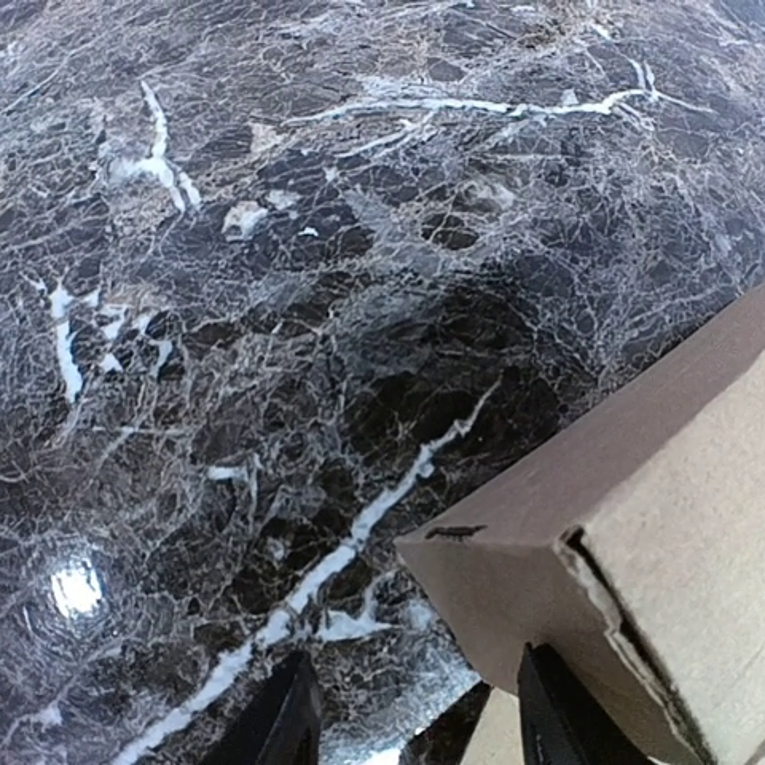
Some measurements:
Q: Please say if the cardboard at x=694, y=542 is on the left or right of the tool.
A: Right.
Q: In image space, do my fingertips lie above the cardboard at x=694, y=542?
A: No.
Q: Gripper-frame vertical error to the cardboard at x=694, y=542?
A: Up 41 millimeters.
